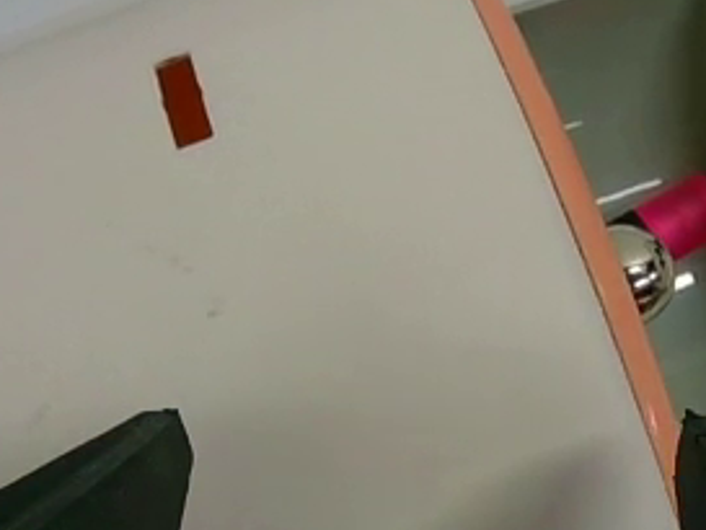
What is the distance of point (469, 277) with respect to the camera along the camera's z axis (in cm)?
17.3

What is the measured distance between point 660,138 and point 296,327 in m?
0.274

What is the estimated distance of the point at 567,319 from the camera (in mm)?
171

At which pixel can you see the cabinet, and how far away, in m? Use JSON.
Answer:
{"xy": [226, 389], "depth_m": 0.174}

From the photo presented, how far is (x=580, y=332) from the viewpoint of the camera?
0.559 feet

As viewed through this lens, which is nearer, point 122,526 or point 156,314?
point 122,526

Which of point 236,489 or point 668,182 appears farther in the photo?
point 668,182

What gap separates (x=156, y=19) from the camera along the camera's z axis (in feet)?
0.685

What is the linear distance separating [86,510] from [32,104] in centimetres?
10.7

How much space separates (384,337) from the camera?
17.3cm

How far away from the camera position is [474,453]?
0.558 feet

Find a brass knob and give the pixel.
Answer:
[650, 275]

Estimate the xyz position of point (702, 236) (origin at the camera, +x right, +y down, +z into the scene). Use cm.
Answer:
(14.0, -1.1, 39.4)

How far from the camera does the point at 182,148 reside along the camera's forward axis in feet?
0.618

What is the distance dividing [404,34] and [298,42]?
0.020m

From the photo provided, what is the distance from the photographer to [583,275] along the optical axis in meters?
0.172

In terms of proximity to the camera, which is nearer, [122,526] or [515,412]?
[122,526]

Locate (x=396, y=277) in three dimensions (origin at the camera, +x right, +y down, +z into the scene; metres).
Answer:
(0.008, 0.002, 0.175)

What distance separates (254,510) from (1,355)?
0.051 m
